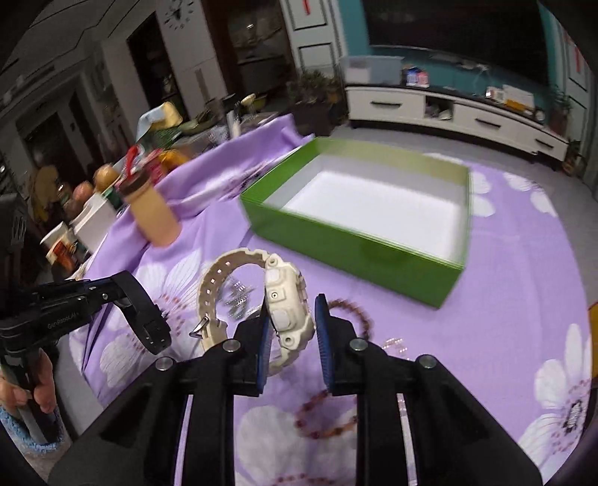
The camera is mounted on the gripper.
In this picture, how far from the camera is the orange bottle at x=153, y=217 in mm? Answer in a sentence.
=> The camera is separated from the orange bottle at x=153, y=217 by 338 mm.
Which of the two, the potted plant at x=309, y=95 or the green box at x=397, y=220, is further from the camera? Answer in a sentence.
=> Between the potted plant at x=309, y=95 and the green box at x=397, y=220, the one lying at greater depth is the potted plant.
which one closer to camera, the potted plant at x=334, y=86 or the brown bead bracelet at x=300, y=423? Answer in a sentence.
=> Comparing the potted plant at x=334, y=86 with the brown bead bracelet at x=300, y=423, the nearer to the camera is the brown bead bracelet.
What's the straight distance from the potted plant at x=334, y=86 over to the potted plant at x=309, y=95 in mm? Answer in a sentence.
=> The real-world distance between the potted plant at x=334, y=86 and the potted plant at x=309, y=95 is approximately 231 mm.
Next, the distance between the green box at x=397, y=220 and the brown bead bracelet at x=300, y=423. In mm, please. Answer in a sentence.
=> The 3D distance between the green box at x=397, y=220 and the brown bead bracelet at x=300, y=423 comes to 283 mm.
